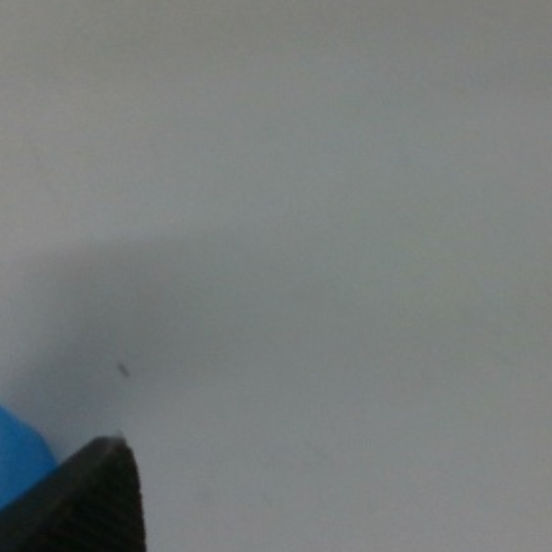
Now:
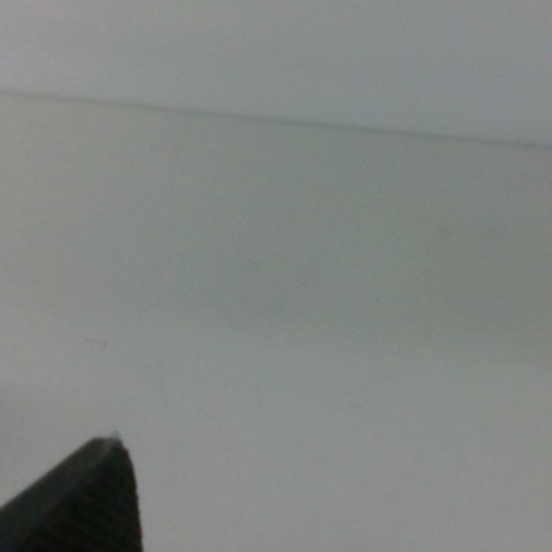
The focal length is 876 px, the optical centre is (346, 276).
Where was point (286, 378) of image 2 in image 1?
[182, 114]
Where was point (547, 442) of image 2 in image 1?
[497, 97]
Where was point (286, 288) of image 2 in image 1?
[156, 9]
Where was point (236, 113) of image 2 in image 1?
out of view
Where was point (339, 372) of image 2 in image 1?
[240, 89]
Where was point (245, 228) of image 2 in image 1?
out of view
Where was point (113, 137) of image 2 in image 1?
out of view
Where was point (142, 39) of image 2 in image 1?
out of view
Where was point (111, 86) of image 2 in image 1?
out of view
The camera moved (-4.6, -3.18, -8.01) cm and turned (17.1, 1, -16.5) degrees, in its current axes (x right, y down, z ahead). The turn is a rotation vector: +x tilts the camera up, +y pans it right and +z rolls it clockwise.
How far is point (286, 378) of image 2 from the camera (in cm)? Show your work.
Match in image 1: (182, 114)
Lens distortion: small
Corrected for the turn = (182, 114) rotated by (-17.1, -1, 16.5) degrees = (184, 332)
Parallax in x = 184 − 286 = -102 px
Pixels from centre = 184 − 346 = -162 px
Depth = (focal length × move right − pixels from centre × move ahead) ÷ parallax = (876 × (-4.6) − (-162) × (-8.01)) ÷ (-102) = (-4029.6 − 1297.62) ÷ (-102) = -5327.22 ÷ (-102) = 52.2 cm
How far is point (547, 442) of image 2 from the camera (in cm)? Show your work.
Match in image 1: (497, 97)
Lens distortion: small
Corrected for the turn = (497, 97) rotated by (-17.1, -1, 16.5) degrees = (487, 405)
Parallax in x = 487 − 547 = -60 px
Pixels from centre = 487 − 346 = 141 px
Depth = (focal length × move right − pixels from centre × move ahead) ÷ parallax = (876 × (-4.6) − 141 × (-8.01)) ÷ (-60) = (-4029.6 − (-1129.41)) ÷ (-60) = -2900.19 ÷ (-60) = 48.3 cm
